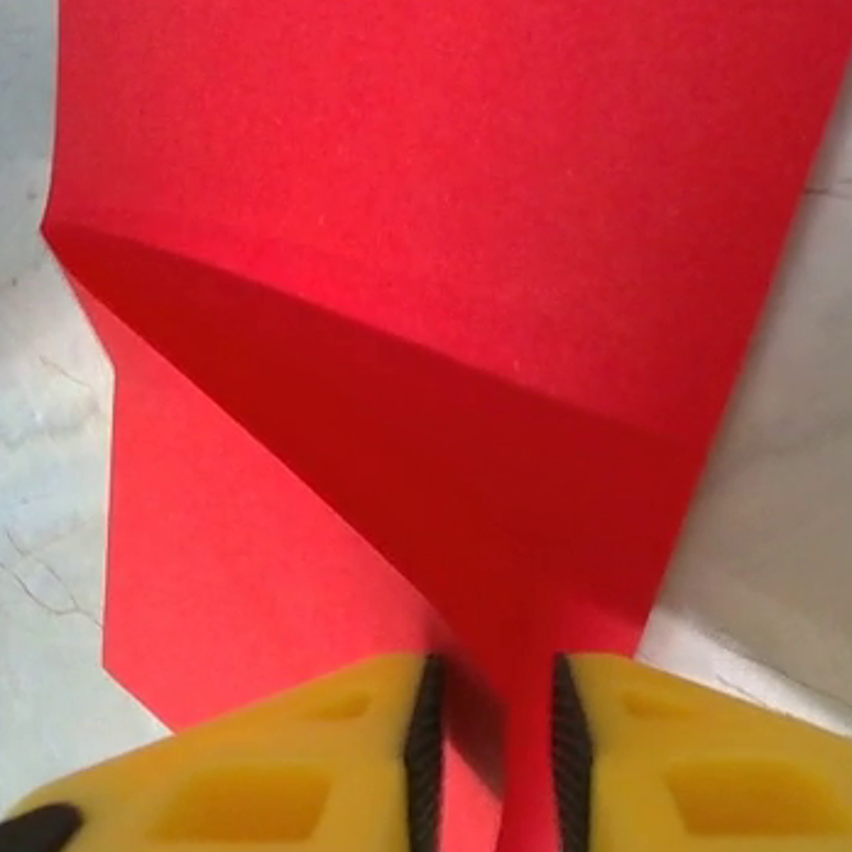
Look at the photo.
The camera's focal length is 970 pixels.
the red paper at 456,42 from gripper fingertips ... 6.7cm
